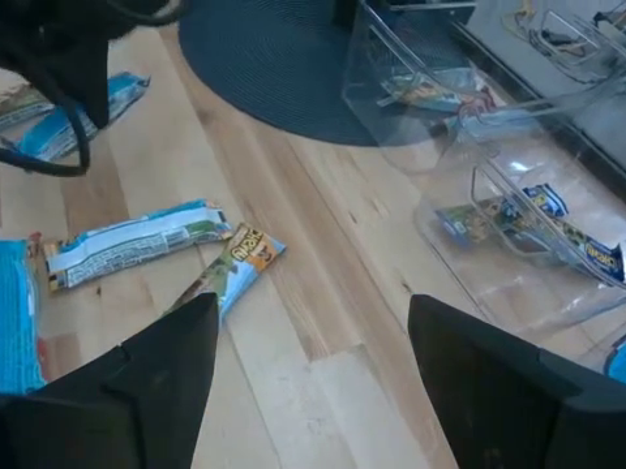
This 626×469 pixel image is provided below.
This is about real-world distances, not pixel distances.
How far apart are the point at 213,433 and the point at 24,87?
1.171ft

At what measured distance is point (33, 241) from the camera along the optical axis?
0.945 ft

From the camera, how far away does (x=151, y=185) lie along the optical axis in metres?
0.354

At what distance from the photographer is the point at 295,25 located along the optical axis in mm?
561

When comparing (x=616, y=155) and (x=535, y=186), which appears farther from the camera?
(x=616, y=155)

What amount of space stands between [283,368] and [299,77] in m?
0.342

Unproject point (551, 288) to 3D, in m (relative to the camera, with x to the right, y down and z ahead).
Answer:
(0.205, 0.047, 0.385)

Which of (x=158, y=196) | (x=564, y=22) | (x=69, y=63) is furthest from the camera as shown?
(x=564, y=22)

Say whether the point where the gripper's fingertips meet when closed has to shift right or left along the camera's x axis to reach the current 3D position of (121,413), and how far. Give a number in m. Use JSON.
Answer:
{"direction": "left", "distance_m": 0.025}

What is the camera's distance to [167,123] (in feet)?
1.325

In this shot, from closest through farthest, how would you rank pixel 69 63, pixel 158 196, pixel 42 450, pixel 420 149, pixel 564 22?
1. pixel 42 450
2. pixel 69 63
3. pixel 158 196
4. pixel 420 149
5. pixel 564 22

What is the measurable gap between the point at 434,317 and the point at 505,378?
2.4 centimetres

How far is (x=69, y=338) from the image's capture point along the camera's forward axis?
0.865ft

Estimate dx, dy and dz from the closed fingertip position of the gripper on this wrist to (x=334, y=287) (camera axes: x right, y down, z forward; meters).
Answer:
(0.015, 0.022, 0.226)

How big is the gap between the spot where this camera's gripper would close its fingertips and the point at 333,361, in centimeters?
20.2

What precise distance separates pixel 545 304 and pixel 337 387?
0.668 ft

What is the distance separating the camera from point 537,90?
0.561 m

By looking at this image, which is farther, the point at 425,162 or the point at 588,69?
the point at 588,69

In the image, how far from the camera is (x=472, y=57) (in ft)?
1.995

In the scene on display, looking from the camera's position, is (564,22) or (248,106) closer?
(248,106)

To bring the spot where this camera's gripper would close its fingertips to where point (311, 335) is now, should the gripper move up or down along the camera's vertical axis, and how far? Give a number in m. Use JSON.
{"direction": "down", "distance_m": 0.054}

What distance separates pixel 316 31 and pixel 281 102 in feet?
0.540

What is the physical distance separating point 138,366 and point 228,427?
0.218 meters

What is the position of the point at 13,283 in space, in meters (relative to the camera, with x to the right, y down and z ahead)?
(-0.193, 0.031, 0.255)

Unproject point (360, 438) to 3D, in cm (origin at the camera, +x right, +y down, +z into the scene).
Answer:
(3.0, 13.0, 27.3)

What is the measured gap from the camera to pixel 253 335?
29.7cm

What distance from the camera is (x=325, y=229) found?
14.50 inches
